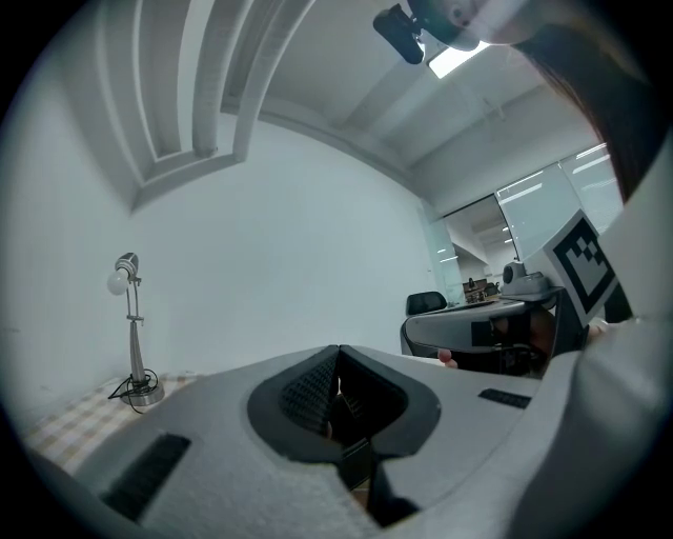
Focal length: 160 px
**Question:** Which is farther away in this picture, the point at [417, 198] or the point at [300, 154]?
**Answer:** That's the point at [417, 198].

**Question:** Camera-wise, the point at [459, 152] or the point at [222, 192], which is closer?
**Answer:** The point at [222, 192] is nearer.

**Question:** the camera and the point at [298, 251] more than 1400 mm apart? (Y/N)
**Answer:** N

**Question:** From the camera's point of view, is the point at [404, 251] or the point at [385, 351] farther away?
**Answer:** That would be the point at [404, 251].

